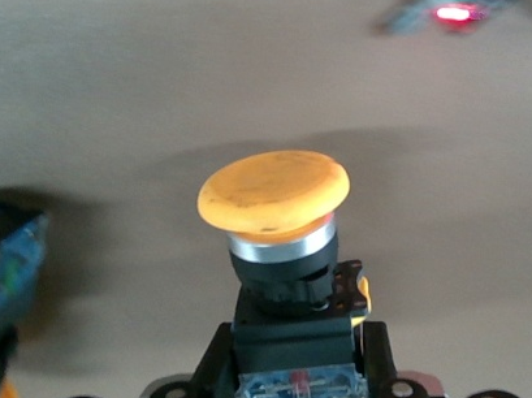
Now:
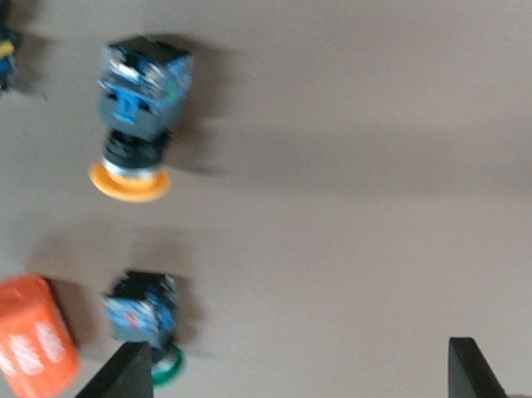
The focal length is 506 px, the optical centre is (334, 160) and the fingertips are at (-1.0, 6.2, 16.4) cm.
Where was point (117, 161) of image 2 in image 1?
out of view
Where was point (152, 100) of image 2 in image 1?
out of view
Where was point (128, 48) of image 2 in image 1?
out of view
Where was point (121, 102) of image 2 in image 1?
out of view
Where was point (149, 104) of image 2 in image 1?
out of view
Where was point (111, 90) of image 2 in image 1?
out of view
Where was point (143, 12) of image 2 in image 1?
out of view
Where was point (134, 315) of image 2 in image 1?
out of view
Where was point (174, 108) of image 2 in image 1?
[19, 297]
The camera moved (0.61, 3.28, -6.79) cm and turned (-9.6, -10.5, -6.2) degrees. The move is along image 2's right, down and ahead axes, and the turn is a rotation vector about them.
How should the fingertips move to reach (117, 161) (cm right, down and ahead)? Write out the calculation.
Same point in image 1: out of view, so can't triangulate
Depth: about 25.3 cm
Right of the camera = (x - centre x) * depth / focal length = (117 - 334) * 25.3 / 506 = -10.9 cm
Down from the camera = (y - centre y) * depth / focal length = (161 - 160) * 25.3 / 506 = 0.1 cm
Offset = (right, down, depth) - fingertips = (-10.9, 0.1, 25.3) - (-1.0, 6.2, 16.4) = (-9.9, -6.1, 8.9) cm
Between the fingers? no
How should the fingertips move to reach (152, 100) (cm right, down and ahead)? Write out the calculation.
Same point in image 1: out of view, so can't triangulate
Depth: about 23.4 cm
Right of the camera = (x - centre x) * depth / focal length = (152 - 334) * 23.4 / 506 = -8.4 cm
Down from the camera = (y - centre y) * depth / focal length = (100 - 160) * 23.4 / 506 = -2.8 cm
Offset = (right, down, depth) - fingertips = (-8.4, -2.8, 23.4) - (-1.0, 6.2, 16.4) = (-7.4, -9.0, 7.0) cm
Between the fingers? no
